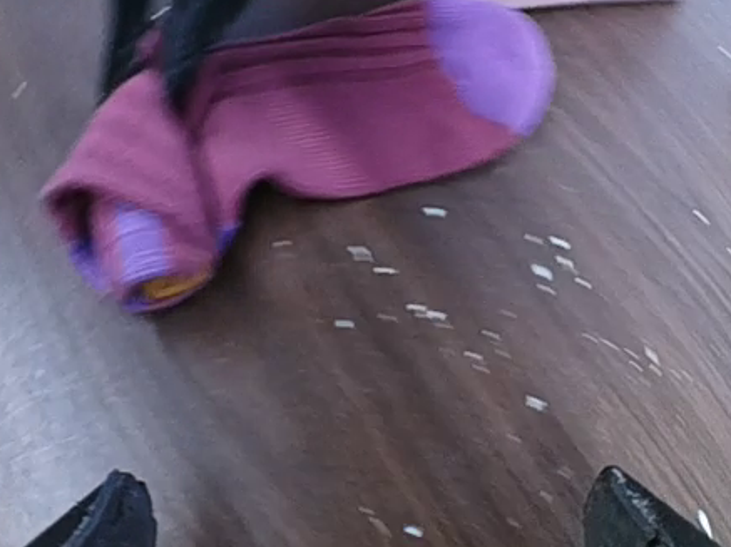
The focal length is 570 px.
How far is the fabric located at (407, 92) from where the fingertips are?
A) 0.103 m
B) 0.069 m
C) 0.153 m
C
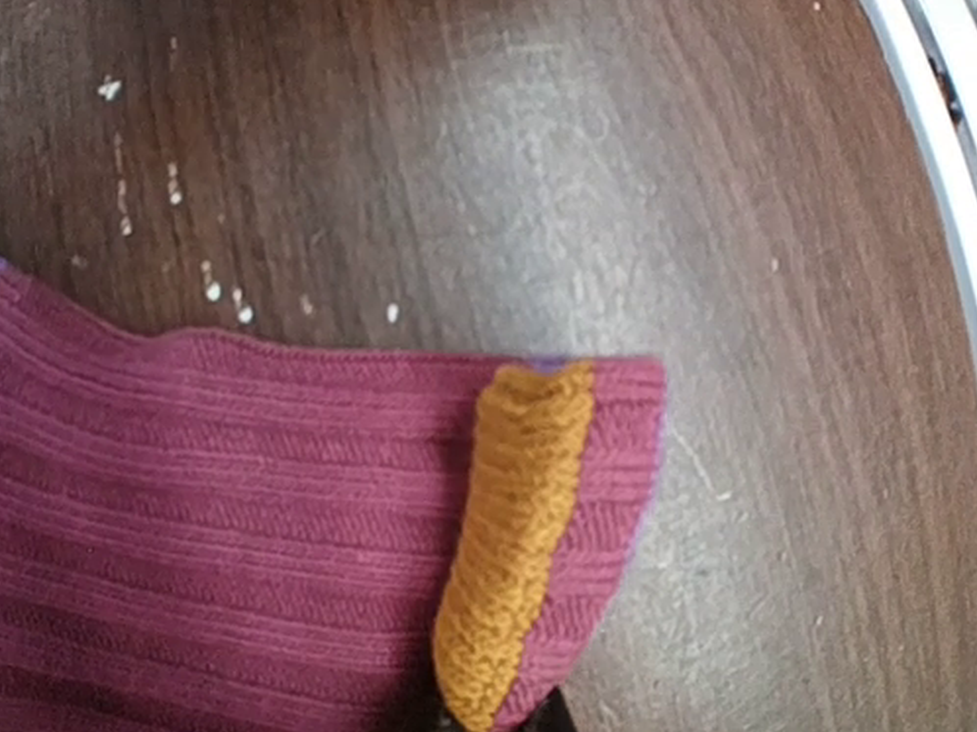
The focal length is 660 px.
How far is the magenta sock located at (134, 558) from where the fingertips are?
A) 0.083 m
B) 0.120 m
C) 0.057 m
C
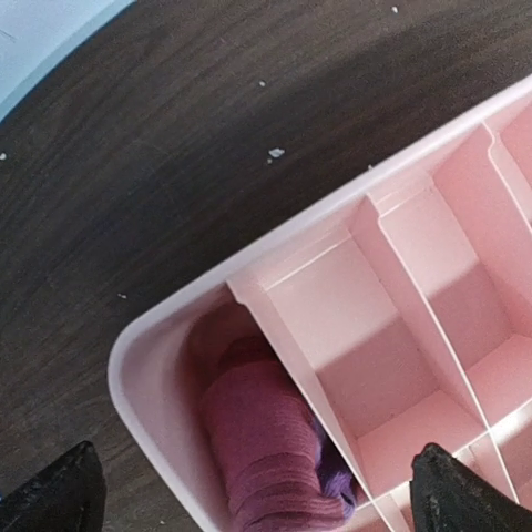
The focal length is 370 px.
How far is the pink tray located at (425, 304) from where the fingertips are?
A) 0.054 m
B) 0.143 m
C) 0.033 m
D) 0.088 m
D
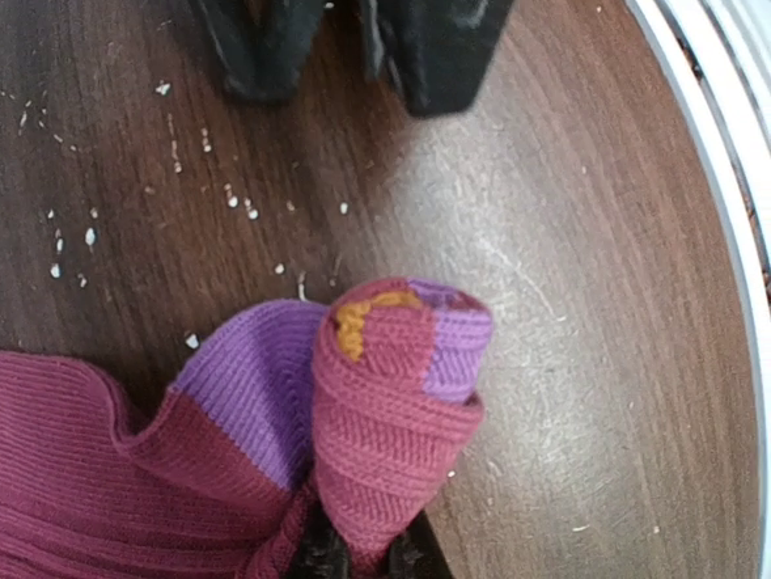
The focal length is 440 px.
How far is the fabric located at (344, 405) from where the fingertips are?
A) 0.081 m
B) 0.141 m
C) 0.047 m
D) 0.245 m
C
